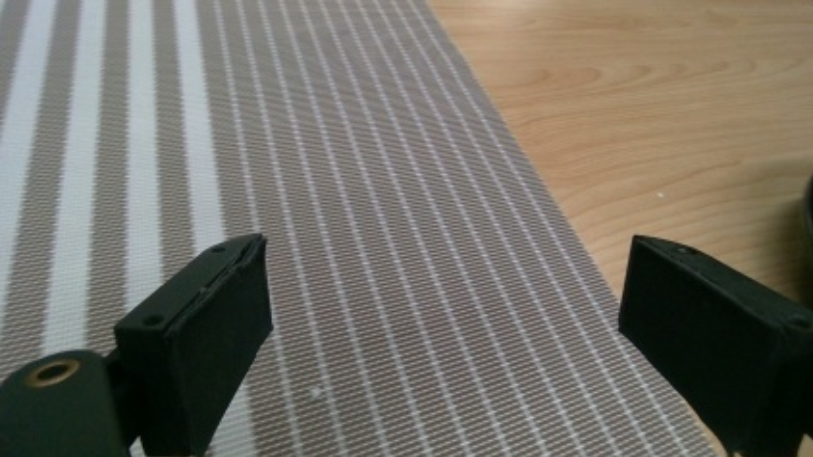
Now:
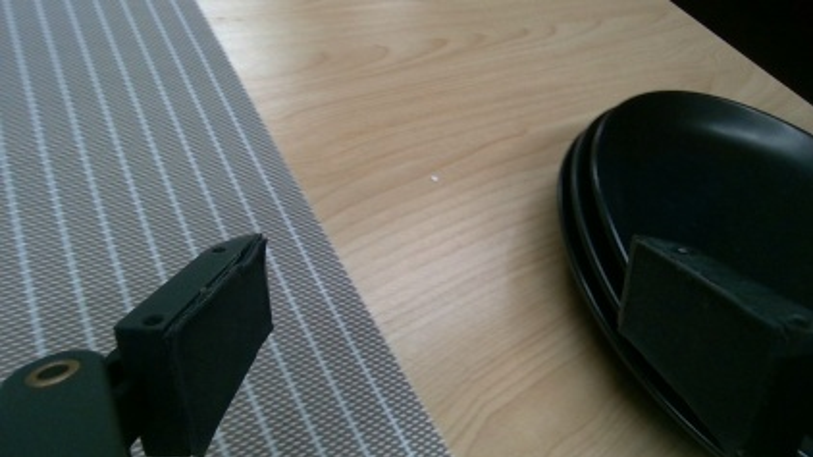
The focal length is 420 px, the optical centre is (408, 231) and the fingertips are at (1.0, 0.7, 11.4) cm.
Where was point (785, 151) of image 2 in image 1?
out of view
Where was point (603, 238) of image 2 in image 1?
out of view
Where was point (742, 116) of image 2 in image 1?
out of view
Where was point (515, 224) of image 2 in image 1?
[742, 248]
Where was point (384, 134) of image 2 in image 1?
[609, 148]
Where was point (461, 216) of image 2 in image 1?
[689, 233]
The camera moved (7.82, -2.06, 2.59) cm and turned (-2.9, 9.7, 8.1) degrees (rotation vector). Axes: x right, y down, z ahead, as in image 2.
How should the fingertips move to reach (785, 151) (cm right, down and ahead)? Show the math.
In image 1: out of view, so can't triangulate
Depth ≈ 23.5 cm
Right of the camera ≈ 21.3 cm
Down from the camera ≈ -4.5 cm
From the fingertips = (right, down, depth) - fingertips = (21.3, -4.5, 23.5) - (1.0, 0.7, 11.4) = (20.3, -5.2, 12.1) cm
Between the fingers? no
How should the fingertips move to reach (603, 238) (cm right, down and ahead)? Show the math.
In image 1: out of view, so can't triangulate
Depth ≈ 16.9 cm
Right of the camera = (x - centre x) × depth / focal length = (603 - 408) × 16.9 / 420 = 7.8 cm
Down from the camera = (y - centre y) × depth / focal length = (238 - 231) × 16.9 / 420 = 0.3 cm
From the fingertips = (right, down, depth) - fingertips = (7.8, 0.3, 16.9) - (1.0, 0.7, 11.4) = (6.8, -0.4, 5.5) cm
Between the fingers? no
